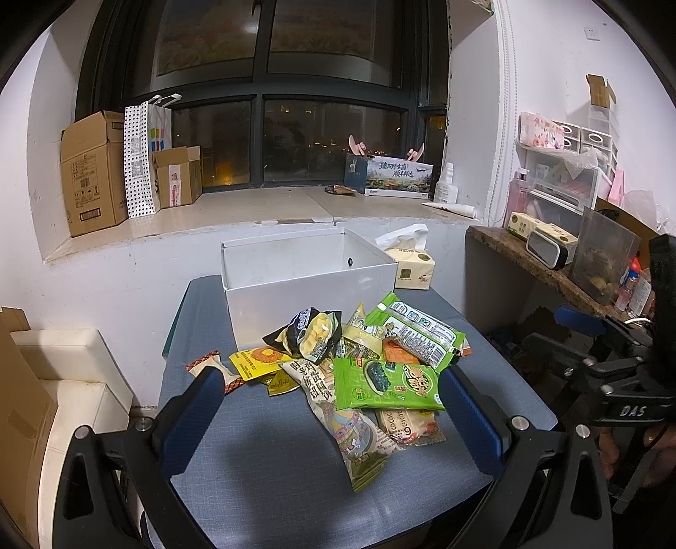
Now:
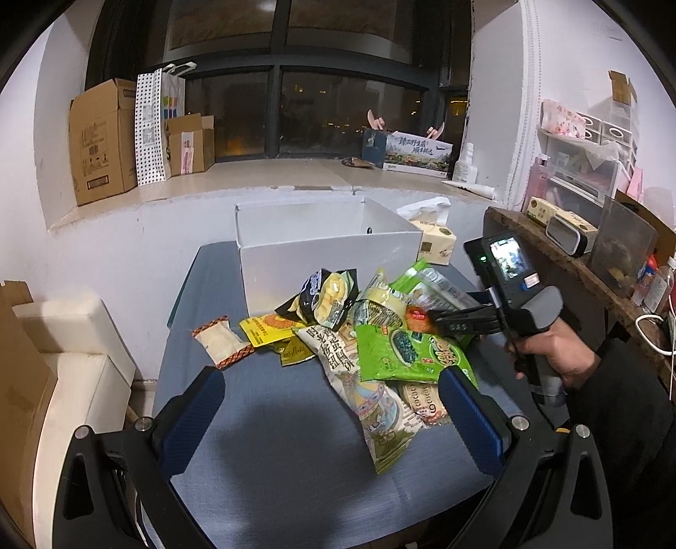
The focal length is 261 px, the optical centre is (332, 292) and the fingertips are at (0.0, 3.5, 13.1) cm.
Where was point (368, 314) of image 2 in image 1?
[344, 350]
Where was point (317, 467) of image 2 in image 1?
[303, 486]
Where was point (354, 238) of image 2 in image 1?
[334, 274]
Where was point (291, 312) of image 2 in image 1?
[278, 343]
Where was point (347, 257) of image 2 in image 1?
[329, 291]
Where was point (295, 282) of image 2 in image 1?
[282, 316]
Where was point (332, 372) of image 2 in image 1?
[313, 401]
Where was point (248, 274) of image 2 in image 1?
[235, 311]
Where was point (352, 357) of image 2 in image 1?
[331, 387]
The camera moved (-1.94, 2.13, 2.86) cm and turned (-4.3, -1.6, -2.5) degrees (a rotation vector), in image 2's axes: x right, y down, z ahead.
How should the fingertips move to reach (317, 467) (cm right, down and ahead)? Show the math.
In image 1: (303, 486)
Lens distortion: too large to triangulate
Depth by eye ≈ 21.2 cm
Right of the camera ≈ -1.5 cm
Down from the camera ≈ 17.1 cm
Offset = (right, down, depth) - fingertips = (-1.5, 17.1, 21.2) - (0.0, 3.5, 13.1) = (-1.5, 13.6, 8.1) cm
Between the fingers? no
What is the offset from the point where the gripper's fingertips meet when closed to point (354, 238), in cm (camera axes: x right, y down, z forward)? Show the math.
In image 1: (334, 274)
Lens distortion: too large to triangulate
Depth by eye ≈ 35.8 cm
Right of the camera = (x - centre x) · depth / focal length = (354 - 332) · 35.8 / 261 = 3.0 cm
Down from the camera = (y - centre y) · depth / focal length = (238 - 292) · 35.8 / 261 = -7.4 cm
Offset = (right, down, depth) - fingertips = (3.0, -7.4, 35.8) - (0.0, 3.5, 13.1) = (3.0, -10.9, 22.7) cm
Between the fingers? no
